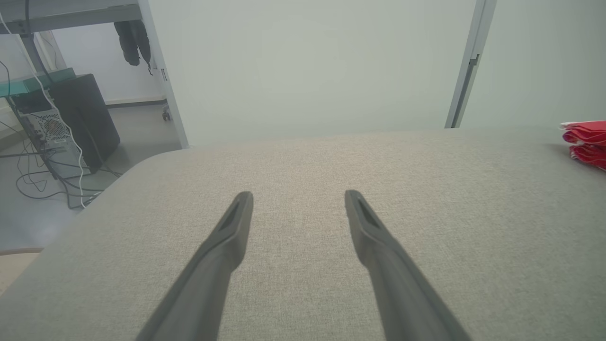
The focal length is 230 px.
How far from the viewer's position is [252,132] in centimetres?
86.1

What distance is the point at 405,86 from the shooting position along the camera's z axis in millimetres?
800

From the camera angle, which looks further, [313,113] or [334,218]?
[313,113]

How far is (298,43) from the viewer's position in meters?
0.712

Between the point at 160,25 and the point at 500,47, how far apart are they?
3.553ft

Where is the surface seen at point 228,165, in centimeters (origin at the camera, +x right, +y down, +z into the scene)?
(-13.4, -2.8, 42.2)

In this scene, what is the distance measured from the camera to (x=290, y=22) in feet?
2.231

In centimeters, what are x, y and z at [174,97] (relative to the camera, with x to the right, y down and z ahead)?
(-43.1, -28.4, 77.8)

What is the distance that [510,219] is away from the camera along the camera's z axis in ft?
0.893

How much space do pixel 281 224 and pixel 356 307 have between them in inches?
4.77

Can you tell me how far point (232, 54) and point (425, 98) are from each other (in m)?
0.676

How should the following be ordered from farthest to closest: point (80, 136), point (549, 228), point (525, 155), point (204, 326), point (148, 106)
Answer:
point (148, 106) → point (80, 136) → point (525, 155) → point (549, 228) → point (204, 326)

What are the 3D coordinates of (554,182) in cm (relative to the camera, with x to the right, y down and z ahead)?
(37.3, 0.2, 32.6)

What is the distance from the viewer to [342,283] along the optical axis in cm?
22.1

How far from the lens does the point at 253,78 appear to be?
760mm

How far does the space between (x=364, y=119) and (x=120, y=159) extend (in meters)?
1.565

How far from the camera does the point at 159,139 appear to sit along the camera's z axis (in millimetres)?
1780

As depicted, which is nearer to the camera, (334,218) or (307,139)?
(334,218)

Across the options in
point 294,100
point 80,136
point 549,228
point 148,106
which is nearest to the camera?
point 549,228

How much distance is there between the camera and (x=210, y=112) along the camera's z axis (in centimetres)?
81.1

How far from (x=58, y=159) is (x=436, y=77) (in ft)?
5.881

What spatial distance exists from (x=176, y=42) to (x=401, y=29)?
27.27 inches

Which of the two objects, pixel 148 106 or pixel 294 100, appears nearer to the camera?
pixel 294 100
